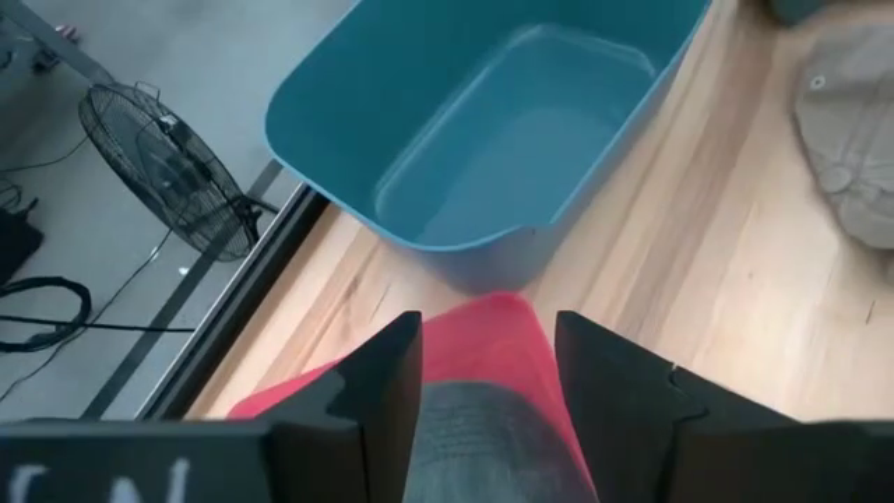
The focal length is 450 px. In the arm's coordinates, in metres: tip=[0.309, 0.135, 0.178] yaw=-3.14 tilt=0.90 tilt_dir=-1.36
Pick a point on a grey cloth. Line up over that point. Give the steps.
Grey cloth: pixel (492, 456)
Spot straight below the gripper: (543, 428)
Gap right in the image ≈ -0.025 m
Gap up in the image ≈ -0.014 m
Image right, in the arm's axes = (cos(yaw), sin(yaw)) = (cos(-3.14), sin(-3.14)) = (-1.000, -0.002)
Image up, in the arm's axes = (-sin(yaw), cos(yaw)) = (0.002, -1.000)
Move = gap right × image right + gap up × image up = -0.025 × (-1.000, -0.002) + (-0.014) × (0.002, -1.000) = (0.025, 0.014) m
Goal = tip + move = (0.309, 0.135) + (0.025, 0.014) = (0.334, 0.149) m
Length of the move = √(0.025² + 0.014²) = 0.029 m
Lined up to begin with (within 0.02 m)? 0.029 ≥ 0.02, so no
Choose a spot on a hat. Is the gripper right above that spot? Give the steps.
Hat: pixel (845, 84)
Spot straight below the gripper: (543, 428)
Gap right in the image ≈ 0.204 m
Gap up in the image ≈ 0.192 m
Image right, in the arm's axes = (cos(yaw), sin(yaw)) = (cos(-3.14), sin(-3.14)) = (-1.000, -0.002)
Image up, in the arm's axes = (-sin(yaw), cos(yaw)) = (0.002, -1.000)
Move = gap right × image right + gap up × image up = 0.204 × (-1.000, -0.002) + 0.192 × (0.002, -1.000) = (-0.204, -0.192) m
Goal = tip + move = (0.309, 0.135) + (-0.204, -0.192) = (0.105, -0.057) m
Length of the move = √((-0.204)² + (-0.192)²) = 0.280 m
Lined up (within 0.02 m)? 0.280 ≥ 0.02, so no
